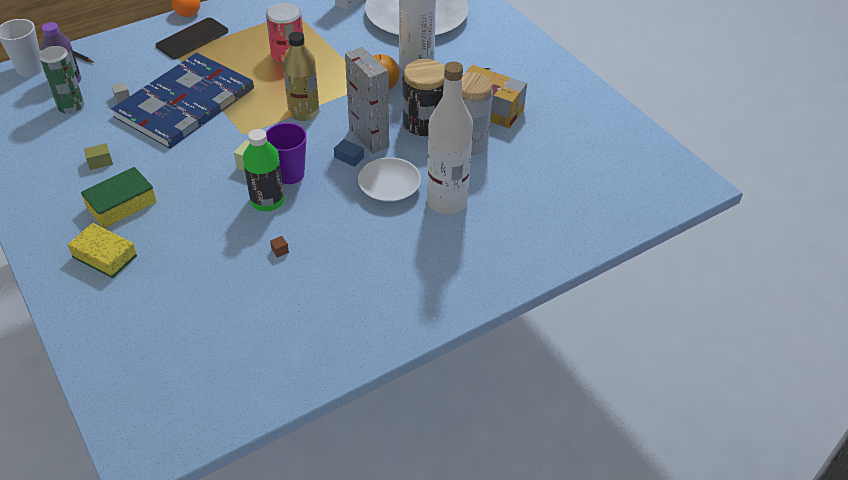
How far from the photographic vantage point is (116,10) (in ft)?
7.011

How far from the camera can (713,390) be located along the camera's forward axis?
222.0 centimetres

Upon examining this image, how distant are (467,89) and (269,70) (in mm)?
504

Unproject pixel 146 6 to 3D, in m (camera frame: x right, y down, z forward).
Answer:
(-0.670, -0.564, 2.173)

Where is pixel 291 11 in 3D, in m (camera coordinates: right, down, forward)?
(-0.278, -0.480, 1.891)

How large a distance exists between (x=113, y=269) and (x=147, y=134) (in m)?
0.366

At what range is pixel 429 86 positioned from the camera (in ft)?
5.585

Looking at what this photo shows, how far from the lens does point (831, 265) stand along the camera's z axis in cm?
250.7

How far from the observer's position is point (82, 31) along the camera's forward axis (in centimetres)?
212.4

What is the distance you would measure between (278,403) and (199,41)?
0.964 meters

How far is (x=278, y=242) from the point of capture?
1.563 meters

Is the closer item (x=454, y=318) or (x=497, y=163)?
(x=454, y=318)

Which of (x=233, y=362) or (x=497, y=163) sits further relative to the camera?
(x=497, y=163)

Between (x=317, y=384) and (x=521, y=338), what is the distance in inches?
39.96

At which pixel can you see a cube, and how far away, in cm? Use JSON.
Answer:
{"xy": [279, 246], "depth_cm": 155.6}

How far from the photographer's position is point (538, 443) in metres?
2.112

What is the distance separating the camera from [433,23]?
1.861m

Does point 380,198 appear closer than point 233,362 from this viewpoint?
No
